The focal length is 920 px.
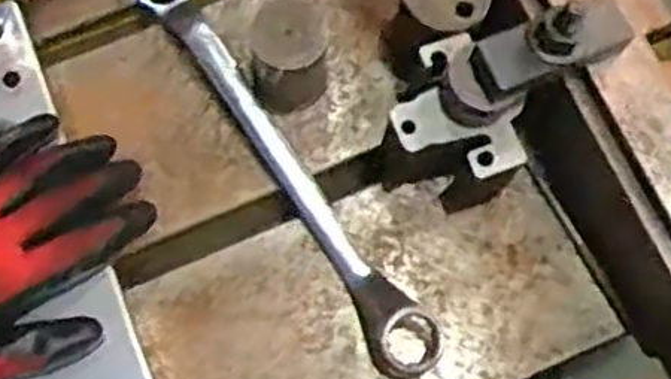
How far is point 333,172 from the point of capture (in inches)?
22.10

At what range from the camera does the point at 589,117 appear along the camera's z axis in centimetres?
49.7

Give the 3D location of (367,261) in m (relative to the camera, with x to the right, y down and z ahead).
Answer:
(0.019, 0.042, 0.539)

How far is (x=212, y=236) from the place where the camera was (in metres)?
0.545

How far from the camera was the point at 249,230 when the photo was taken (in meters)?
0.546

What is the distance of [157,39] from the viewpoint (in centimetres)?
56.9

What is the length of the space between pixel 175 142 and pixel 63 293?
4.84 inches

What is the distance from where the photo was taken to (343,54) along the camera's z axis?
579 mm

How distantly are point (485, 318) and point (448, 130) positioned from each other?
11.4 centimetres

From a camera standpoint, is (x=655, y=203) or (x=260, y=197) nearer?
(x=655, y=203)

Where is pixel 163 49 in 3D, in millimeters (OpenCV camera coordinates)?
(-107, -87, 569)

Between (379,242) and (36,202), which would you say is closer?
(36,202)

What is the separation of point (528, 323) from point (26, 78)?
0.320 meters

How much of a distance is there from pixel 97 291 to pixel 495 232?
0.232 meters

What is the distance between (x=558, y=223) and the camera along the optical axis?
55.2 cm

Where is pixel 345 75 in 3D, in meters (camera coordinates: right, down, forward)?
(0.006, -0.071, 0.575)

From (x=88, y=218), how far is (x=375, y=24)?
22.4 centimetres

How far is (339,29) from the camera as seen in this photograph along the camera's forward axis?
0.583m

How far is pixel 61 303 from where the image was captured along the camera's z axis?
18.59 inches

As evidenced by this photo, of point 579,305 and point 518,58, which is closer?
point 518,58

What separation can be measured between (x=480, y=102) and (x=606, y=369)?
2.716 ft
